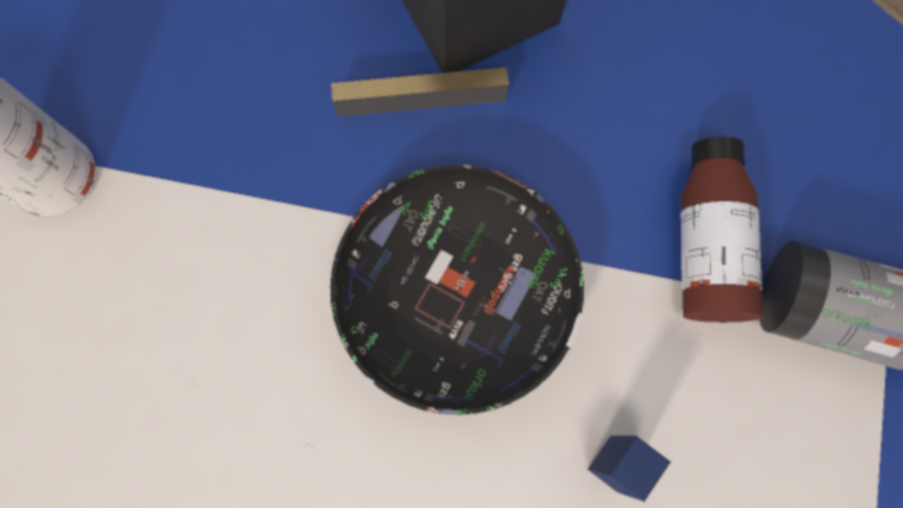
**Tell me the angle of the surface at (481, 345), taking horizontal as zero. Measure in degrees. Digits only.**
0

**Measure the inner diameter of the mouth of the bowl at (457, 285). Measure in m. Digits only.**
0.136

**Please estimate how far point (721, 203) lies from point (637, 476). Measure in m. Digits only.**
0.159

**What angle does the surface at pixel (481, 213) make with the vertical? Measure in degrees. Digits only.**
57

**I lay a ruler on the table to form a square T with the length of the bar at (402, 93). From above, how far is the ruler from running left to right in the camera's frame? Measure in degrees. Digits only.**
82

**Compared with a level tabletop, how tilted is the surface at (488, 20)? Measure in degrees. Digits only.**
90

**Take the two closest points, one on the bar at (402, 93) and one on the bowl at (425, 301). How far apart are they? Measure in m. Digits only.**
0.054

